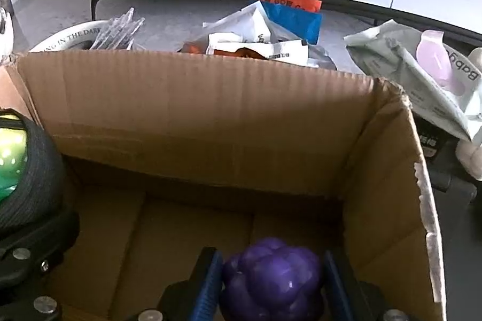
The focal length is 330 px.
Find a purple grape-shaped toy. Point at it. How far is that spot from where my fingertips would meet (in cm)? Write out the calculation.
Where the fingertips would meet: pixel (275, 258), depth ≈ 12.9 cm
Purple grape-shaped toy: pixel (271, 295), depth ≈ 9.5 cm
Forward = object depth - fingertip depth = 9.5 - 12.9 = -3.4 cm
Right of the fingertips ≈ -0.2 cm
Down from the fingertips ≈ 0.3 cm
Total distance = sqrt(forward^2 + right^2 + down^2) = sqrt((-3.4)^2 + (-0.2)^2 + 0.3^2) = 3.4 cm
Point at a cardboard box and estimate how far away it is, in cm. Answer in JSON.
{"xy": [185, 153], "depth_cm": 17.5}
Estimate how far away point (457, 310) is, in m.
0.222
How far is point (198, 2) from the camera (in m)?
1.355
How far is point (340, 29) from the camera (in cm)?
126.2
